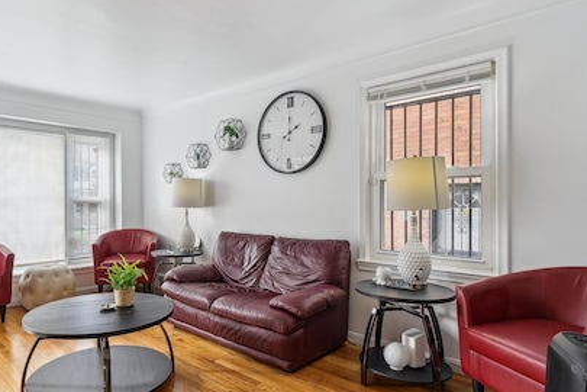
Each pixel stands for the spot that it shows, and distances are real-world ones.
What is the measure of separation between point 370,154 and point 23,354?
321cm

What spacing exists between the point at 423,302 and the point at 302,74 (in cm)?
231

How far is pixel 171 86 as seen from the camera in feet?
13.9

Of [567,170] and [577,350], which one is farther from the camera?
[567,170]

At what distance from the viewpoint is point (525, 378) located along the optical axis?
79.3 inches

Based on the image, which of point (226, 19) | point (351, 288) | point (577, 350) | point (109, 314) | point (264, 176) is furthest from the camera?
point (264, 176)

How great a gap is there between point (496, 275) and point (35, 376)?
10.3 ft

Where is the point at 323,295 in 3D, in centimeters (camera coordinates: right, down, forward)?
(20, 73, 292)

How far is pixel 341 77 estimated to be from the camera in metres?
3.55

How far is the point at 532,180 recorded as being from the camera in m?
2.75

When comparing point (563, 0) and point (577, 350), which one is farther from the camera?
point (563, 0)

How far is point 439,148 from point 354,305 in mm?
1422

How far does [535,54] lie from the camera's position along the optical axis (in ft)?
9.01

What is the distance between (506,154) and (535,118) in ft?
0.87

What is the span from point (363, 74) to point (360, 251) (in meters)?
1.48

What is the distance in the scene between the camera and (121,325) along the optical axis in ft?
6.93

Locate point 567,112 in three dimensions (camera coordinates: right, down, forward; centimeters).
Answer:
(161, -50, 266)

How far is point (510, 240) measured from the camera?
280cm

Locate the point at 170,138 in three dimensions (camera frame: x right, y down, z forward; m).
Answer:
(-1.65, -0.76, 5.00)

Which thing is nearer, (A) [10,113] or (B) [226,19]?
(B) [226,19]

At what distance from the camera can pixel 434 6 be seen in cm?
282

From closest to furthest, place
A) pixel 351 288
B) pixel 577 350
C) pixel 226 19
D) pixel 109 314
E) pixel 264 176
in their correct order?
pixel 577 350 → pixel 109 314 → pixel 226 19 → pixel 351 288 → pixel 264 176

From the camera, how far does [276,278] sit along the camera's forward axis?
347cm
